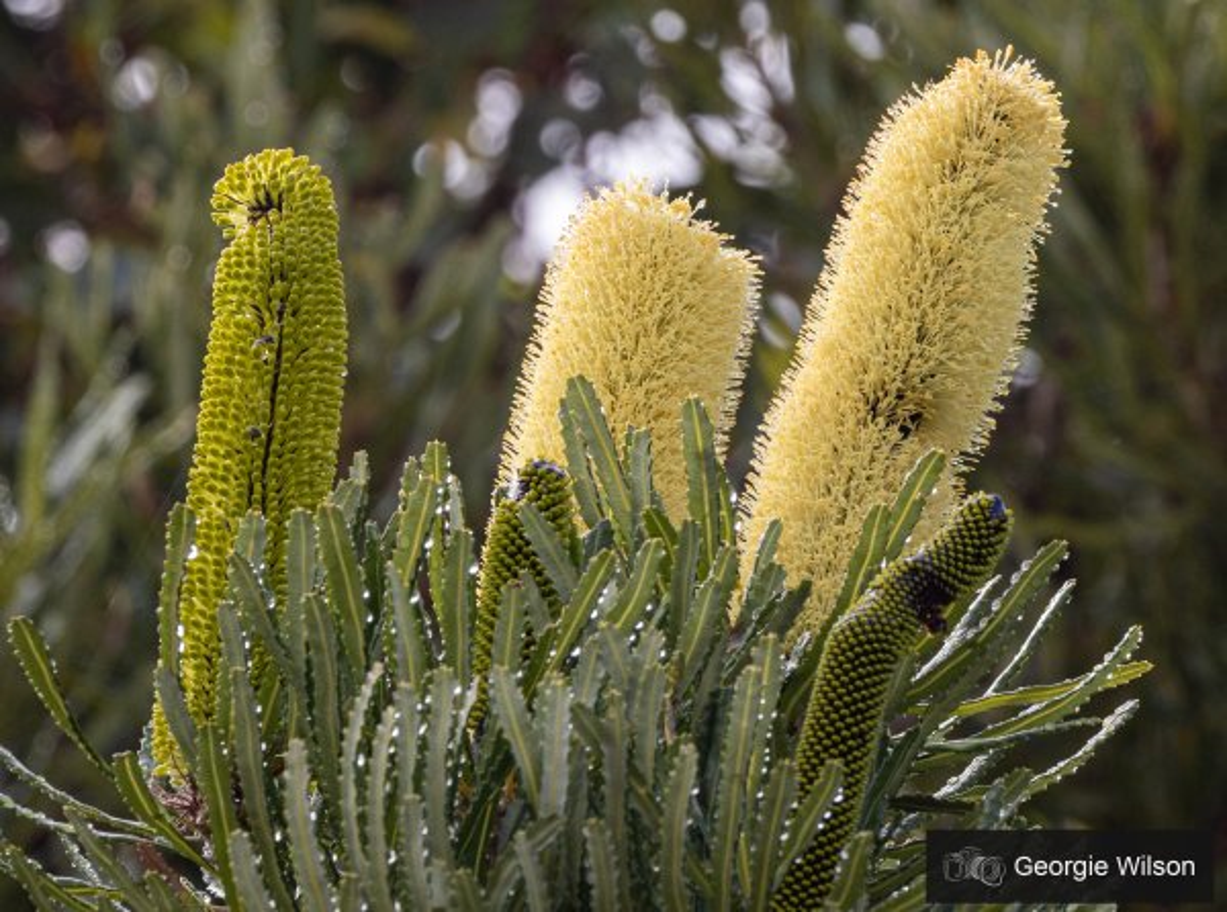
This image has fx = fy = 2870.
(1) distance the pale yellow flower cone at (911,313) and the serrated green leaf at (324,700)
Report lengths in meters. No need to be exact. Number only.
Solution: 0.27
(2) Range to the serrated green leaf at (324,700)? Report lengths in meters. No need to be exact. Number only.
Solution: 1.00
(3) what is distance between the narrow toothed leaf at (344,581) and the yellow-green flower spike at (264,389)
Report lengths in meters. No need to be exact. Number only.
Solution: 0.08
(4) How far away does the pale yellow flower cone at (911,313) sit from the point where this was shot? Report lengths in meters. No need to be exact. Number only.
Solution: 1.09
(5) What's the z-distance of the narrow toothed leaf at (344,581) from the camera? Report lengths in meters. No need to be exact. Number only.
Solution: 1.01
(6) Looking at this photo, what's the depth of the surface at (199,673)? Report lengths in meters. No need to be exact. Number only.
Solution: 1.04
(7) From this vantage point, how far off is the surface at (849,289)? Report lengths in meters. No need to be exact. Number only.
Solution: 1.10
